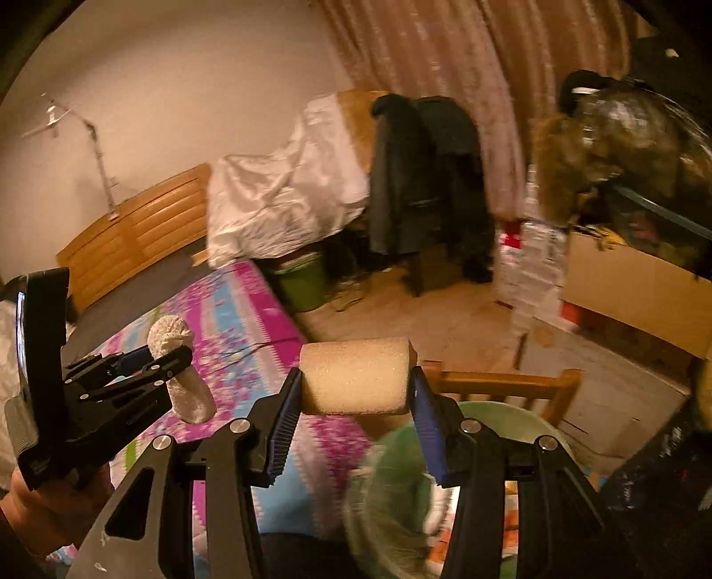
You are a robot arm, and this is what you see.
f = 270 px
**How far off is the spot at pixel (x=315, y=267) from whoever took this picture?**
around 1.494 m

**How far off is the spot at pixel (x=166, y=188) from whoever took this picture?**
around 1.501 m

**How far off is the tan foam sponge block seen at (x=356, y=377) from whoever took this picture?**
around 0.119 m

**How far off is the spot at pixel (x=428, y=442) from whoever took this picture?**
around 0.082 m

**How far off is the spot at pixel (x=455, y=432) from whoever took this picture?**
around 0.075 m

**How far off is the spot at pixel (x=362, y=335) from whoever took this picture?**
around 1.330 m

